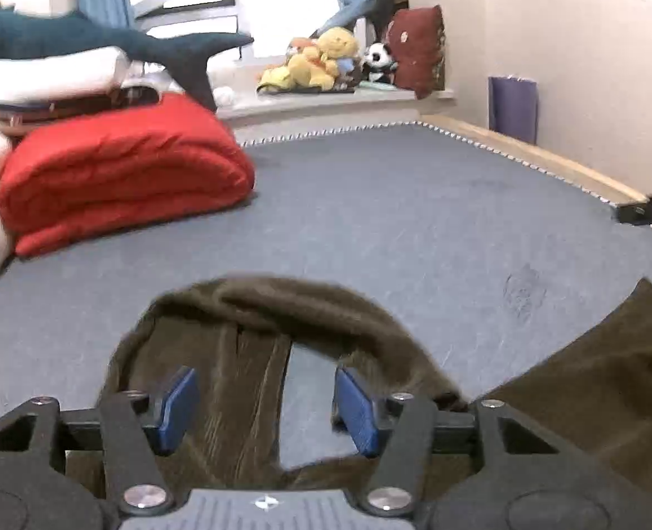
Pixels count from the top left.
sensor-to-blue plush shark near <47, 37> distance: 0.715 metres
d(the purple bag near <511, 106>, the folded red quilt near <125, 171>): 1.309 metres
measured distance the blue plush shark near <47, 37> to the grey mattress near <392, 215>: 0.908 metres
